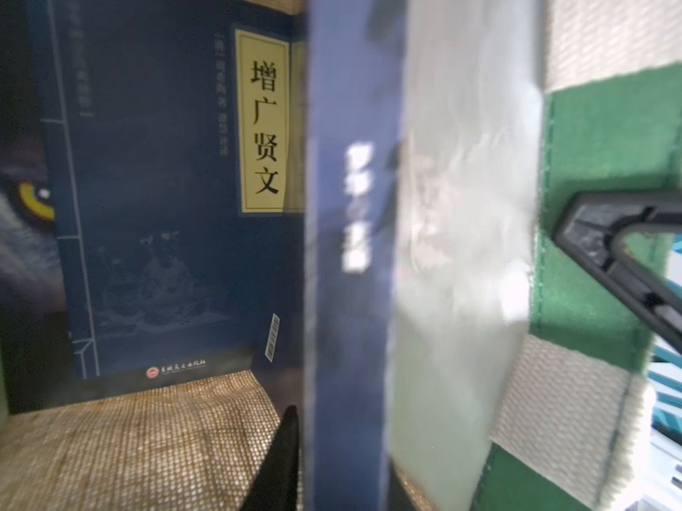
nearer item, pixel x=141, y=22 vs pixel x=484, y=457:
pixel x=484, y=457
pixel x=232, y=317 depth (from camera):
17.0 centimeters
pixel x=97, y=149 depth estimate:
13.1 centimeters
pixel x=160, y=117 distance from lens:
14.0 centimeters
